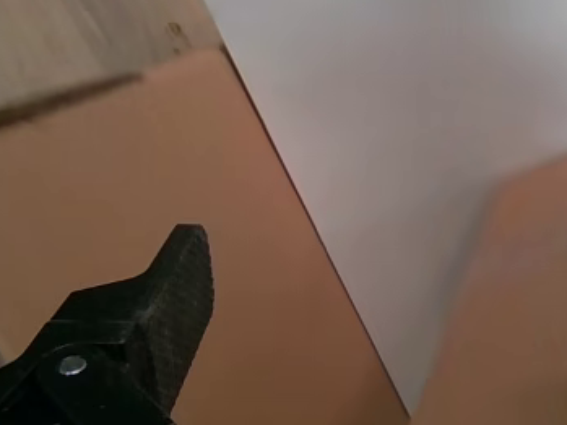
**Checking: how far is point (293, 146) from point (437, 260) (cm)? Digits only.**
10.6

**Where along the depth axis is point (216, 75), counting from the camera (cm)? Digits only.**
38.4

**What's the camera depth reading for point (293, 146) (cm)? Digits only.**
40.6

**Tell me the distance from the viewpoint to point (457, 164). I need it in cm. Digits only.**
37.6

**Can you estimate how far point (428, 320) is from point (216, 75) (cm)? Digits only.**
19.0

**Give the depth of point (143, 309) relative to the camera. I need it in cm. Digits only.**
12.8

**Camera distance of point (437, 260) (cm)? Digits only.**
40.6

